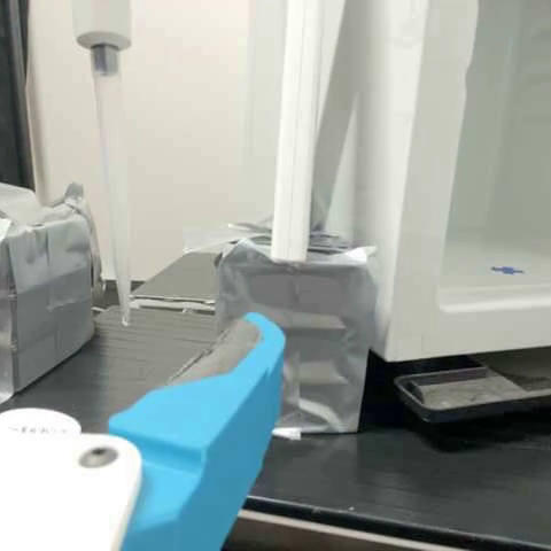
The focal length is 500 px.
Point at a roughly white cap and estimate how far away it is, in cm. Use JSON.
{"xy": [101, 20], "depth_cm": 28.5}
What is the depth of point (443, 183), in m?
0.30
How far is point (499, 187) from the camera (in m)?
0.62
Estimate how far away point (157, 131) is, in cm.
118.8
